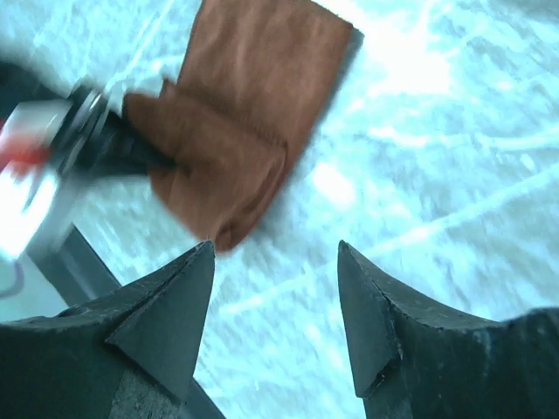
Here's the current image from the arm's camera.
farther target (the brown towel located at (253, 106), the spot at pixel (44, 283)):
the spot at pixel (44, 283)
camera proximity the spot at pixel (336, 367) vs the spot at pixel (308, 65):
the spot at pixel (308, 65)
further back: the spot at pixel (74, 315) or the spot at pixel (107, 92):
the spot at pixel (107, 92)
